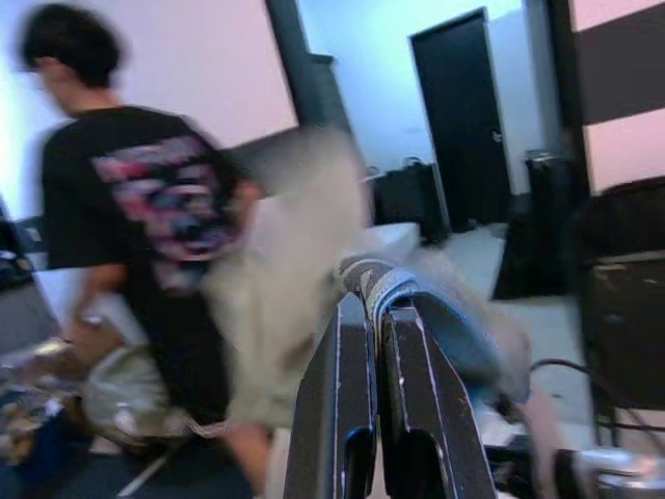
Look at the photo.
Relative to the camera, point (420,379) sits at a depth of 74 mm.
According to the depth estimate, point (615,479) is 359 mm from the camera.
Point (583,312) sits 1088 mm from the camera.
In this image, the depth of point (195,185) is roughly 1090 mm.
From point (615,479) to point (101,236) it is 1022 mm.
